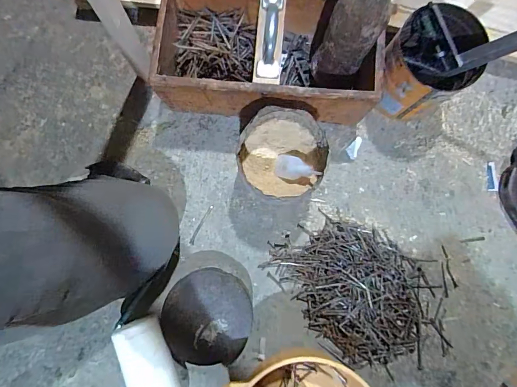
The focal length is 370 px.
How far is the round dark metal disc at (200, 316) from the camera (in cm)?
56.2
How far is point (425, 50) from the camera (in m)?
0.52
